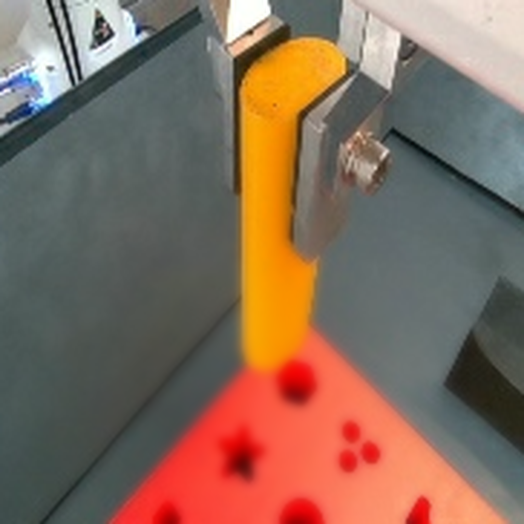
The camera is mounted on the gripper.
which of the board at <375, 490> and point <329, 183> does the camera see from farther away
the board at <375, 490>
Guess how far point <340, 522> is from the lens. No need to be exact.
34 cm
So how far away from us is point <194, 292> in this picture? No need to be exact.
47 cm
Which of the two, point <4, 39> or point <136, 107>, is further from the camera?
point <4, 39>
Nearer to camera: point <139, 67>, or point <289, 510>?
point <289, 510>
